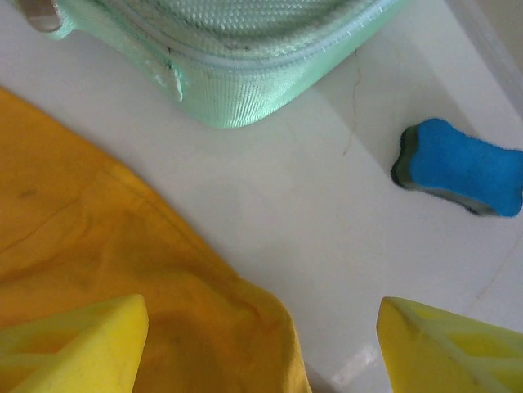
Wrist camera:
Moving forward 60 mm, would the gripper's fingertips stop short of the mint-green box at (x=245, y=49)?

No.

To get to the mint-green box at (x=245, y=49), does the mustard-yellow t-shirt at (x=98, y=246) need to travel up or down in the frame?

up

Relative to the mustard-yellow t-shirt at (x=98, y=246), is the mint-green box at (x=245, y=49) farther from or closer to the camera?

closer

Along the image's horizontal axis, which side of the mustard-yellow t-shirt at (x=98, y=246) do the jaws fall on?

right

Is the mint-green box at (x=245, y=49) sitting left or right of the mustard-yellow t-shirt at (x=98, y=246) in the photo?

right

